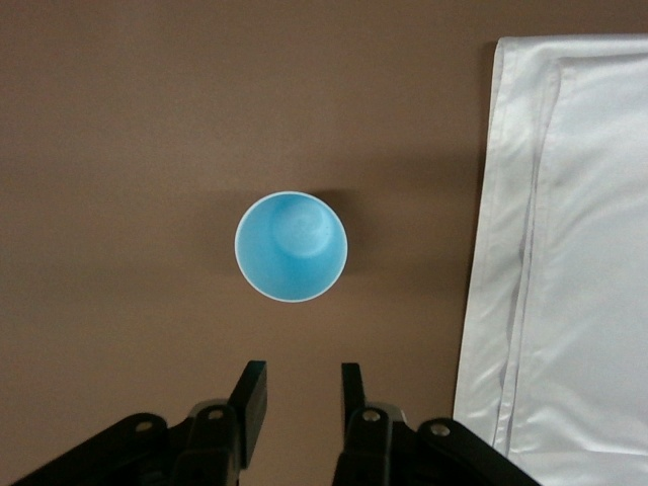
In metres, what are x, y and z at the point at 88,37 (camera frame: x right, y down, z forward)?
(-0.196, -0.172, 0.320)

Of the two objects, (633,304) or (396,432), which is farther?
(633,304)

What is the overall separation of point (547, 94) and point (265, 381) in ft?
0.99

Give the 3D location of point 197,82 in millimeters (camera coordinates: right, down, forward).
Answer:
(-107, -136, 323)

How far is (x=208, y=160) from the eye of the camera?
33.6cm

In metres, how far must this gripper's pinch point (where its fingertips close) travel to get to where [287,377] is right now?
0.22

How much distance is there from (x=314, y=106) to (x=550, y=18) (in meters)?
0.19

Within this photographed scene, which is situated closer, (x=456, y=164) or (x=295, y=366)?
(x=456, y=164)

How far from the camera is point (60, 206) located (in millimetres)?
350

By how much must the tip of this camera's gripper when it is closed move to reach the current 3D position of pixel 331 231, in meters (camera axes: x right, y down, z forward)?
(0.014, -0.076, 0.173)

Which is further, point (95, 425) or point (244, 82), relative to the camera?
point (95, 425)

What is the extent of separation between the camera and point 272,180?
1.107ft

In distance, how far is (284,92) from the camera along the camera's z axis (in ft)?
1.05

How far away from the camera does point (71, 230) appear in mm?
355

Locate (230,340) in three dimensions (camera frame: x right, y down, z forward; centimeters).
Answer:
(-9.2, 8.8, 37.1)

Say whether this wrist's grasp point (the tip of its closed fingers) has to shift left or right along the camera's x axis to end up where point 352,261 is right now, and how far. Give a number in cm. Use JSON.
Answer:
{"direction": "right", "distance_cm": 3.3}

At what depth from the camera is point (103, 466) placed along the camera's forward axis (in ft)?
0.31

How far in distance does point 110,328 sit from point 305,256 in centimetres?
20.2

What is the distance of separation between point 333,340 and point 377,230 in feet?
0.36

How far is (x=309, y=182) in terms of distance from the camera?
336 mm

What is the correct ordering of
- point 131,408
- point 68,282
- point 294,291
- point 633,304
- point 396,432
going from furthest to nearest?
point 131,408
point 68,282
point 633,304
point 294,291
point 396,432

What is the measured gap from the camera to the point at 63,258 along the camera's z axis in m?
0.36

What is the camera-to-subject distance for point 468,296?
1.144 feet

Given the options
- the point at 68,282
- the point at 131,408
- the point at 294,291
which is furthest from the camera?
the point at 131,408

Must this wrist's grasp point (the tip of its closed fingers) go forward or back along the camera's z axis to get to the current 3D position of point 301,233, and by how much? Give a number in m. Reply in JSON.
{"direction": "forward", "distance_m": 0.181}

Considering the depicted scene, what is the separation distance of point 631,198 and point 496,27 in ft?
0.59

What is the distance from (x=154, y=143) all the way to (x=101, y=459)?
29.3cm
